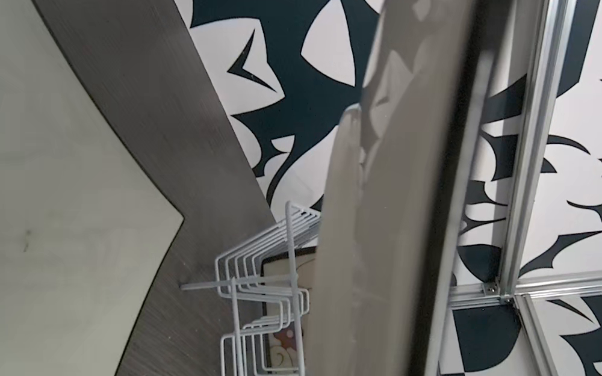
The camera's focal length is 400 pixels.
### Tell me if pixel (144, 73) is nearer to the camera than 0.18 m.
No.

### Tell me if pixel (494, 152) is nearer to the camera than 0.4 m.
No.

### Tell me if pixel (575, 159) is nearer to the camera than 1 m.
Yes.

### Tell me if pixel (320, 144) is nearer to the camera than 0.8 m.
Yes.

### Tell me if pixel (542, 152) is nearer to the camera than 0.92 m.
Yes.

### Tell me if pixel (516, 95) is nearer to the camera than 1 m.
Yes.

